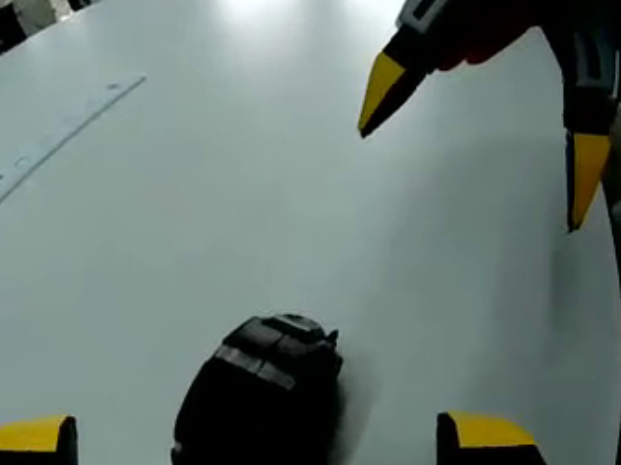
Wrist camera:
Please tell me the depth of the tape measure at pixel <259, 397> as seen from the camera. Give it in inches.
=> I'd say 5.2 inches.
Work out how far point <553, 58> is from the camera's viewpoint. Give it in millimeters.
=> Looks like 527 millimeters.
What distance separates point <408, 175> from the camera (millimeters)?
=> Close to 320 millimeters.
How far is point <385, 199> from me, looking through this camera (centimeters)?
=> 30.1 centimeters.
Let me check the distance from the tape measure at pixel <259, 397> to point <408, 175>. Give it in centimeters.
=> Just about 23.7 centimeters.
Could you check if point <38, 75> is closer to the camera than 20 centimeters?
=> nope
